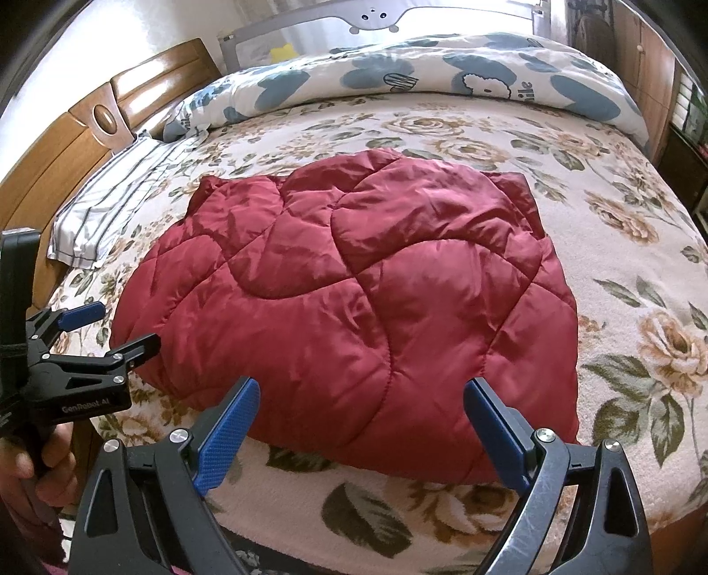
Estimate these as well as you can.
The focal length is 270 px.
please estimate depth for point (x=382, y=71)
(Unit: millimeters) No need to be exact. 610
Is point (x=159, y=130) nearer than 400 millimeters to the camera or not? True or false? false
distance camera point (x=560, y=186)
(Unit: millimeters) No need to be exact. 355
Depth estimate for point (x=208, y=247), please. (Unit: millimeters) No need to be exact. 251
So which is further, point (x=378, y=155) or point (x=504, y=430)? point (x=378, y=155)
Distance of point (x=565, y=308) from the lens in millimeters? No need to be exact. 167
